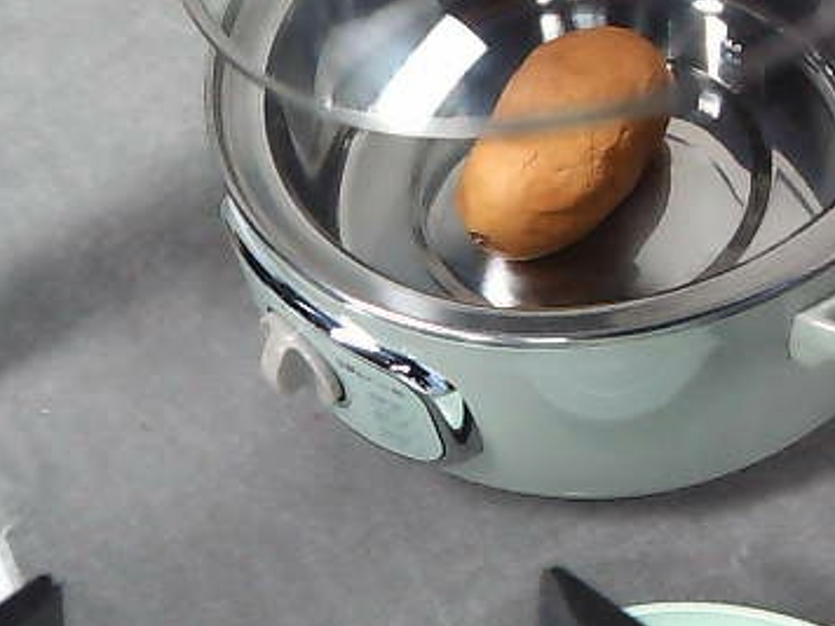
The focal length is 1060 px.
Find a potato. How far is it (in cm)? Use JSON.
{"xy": [559, 144], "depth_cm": 35.5}
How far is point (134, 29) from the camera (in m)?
0.592
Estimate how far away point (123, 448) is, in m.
0.467
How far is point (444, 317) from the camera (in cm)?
30.1
